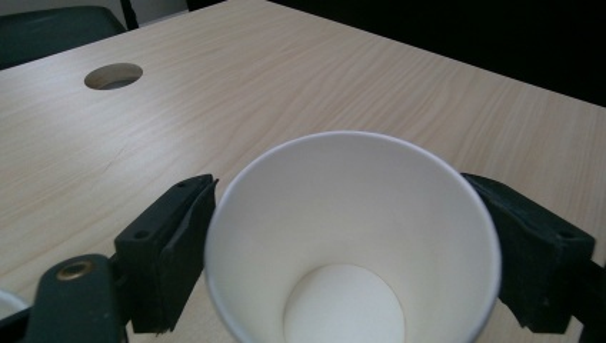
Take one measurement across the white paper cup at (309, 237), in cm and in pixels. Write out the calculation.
True span: about 6.8 cm
Opposite edges: (207, 237), (496, 237)
Span in pixels = 496 - 207 = 289 px
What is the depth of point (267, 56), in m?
0.32
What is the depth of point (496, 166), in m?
0.22
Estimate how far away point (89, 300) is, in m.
0.05
